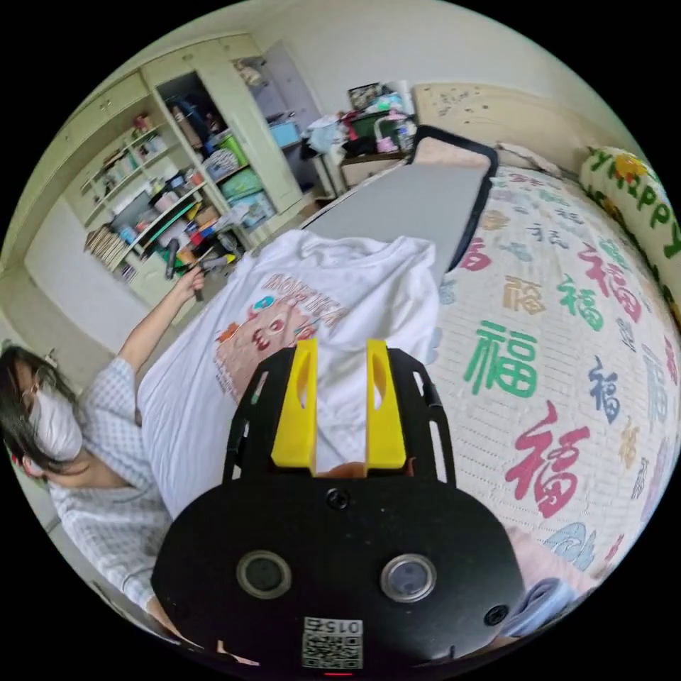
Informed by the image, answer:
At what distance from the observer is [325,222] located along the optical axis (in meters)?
0.70

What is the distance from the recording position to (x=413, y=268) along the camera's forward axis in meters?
0.39

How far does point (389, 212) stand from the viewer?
0.59m

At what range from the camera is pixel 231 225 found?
137.9cm

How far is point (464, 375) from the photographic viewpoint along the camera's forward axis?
0.27 metres

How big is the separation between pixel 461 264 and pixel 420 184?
0.67m

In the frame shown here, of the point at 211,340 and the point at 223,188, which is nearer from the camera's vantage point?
the point at 211,340

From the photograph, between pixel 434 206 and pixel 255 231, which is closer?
pixel 434 206

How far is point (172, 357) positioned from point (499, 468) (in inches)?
34.33

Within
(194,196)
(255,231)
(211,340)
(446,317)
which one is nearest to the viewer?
(446,317)

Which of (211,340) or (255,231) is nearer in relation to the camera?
(211,340)

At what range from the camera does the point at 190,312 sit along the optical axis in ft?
7.14

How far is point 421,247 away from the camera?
0.42 metres

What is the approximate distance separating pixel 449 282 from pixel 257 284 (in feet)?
1.71

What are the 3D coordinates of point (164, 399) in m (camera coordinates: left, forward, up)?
(0.517, 0.435, -0.159)

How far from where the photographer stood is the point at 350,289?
42.0 centimetres

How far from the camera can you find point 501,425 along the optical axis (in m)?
0.21

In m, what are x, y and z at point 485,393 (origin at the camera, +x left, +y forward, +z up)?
(-0.211, 0.240, -0.070)

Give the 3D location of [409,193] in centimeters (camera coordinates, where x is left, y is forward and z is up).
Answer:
(-29.1, 66.8, 63.6)

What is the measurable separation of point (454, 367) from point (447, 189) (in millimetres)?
826

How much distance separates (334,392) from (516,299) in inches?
15.35

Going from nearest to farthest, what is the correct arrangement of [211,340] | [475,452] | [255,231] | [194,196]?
[475,452] → [211,340] → [194,196] → [255,231]

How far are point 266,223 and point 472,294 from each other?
2.98m
